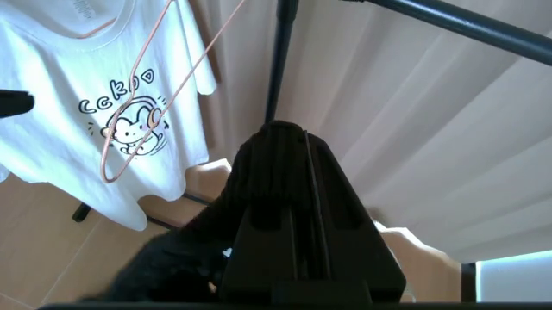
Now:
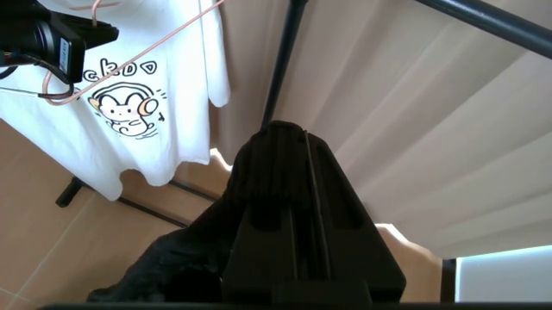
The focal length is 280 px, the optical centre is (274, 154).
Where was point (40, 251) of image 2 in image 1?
[60, 264]
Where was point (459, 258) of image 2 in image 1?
[478, 262]
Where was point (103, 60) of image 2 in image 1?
[112, 82]
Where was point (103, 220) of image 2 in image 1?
[118, 232]
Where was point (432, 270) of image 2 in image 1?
[450, 274]
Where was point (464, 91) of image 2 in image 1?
[467, 93]
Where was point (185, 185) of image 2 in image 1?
[197, 197]
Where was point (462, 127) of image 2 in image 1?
[468, 129]
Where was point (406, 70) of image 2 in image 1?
[407, 74]
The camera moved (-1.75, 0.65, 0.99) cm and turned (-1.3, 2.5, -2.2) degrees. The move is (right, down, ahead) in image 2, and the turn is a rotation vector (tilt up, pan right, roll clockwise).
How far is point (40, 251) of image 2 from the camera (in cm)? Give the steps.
In image 1: (60, 264)
Lens distortion: small
Without the rotation = (60, 264) rotated by (1.3, -2.5, 2.2) degrees = (38, 252)
Parallax in x = 38 - 40 = -2 px, too small to triangulate
Depth ~ 106.3 cm
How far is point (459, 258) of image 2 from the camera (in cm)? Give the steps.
In image 1: (478, 262)
Lens distortion: small
Without the rotation = (478, 262) rotated by (1.3, -2.5, 2.2) degrees = (454, 259)
Parallax in x = 454 - 459 = -5 px, too small to triangulate
Depth ~ 129.1 cm
